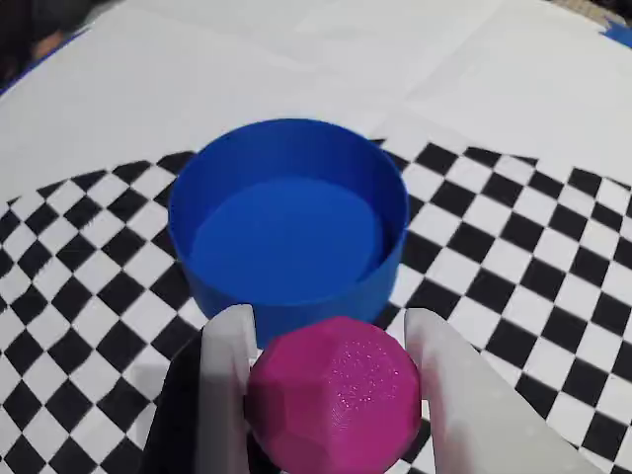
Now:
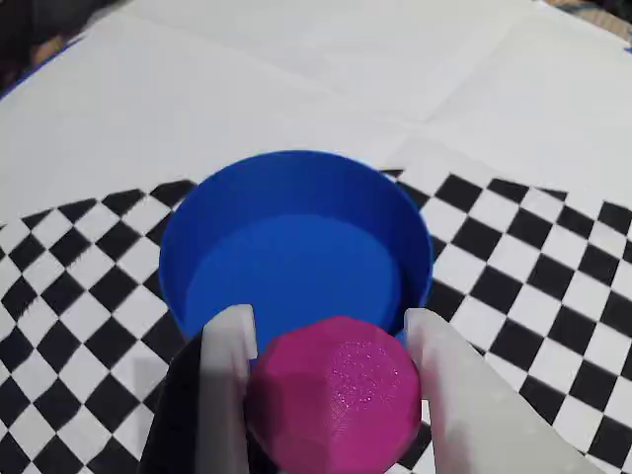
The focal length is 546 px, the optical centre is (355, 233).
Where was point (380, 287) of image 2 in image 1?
[364, 240]
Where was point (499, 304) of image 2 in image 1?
[473, 255]
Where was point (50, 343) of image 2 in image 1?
[66, 295]
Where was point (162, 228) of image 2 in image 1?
[168, 192]
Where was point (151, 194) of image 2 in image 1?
[158, 164]
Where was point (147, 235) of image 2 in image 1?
[154, 199]
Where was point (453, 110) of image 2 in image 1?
[433, 87]
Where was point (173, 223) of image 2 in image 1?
[180, 181]
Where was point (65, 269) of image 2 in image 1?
[79, 231]
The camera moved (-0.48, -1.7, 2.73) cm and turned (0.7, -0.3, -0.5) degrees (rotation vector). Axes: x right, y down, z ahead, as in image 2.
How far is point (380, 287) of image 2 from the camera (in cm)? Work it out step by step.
Same point in image 1: (364, 240)
Lens distortion: small
Corrected for the turn = (364, 240) rotated by (-0.7, 0.3, 0.5) degrees = (367, 247)
Parallax in y = 247 - 287 = -40 px
Pixels from centre = 247 - 233 = 14 px
Depth = (focal length · move down - pixels from centre · move ahead) / parallax = (546 · (-1.7) - 14 · 2.73) / (-40) = (-928.2 - 38.22) / (-40) = -966.42 / (-40) = 24.2 cm
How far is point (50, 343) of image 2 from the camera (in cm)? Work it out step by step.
Same point in image 1: (66, 295)
Lens distortion: too large to triangulate
Depth ≈ 20.7 cm
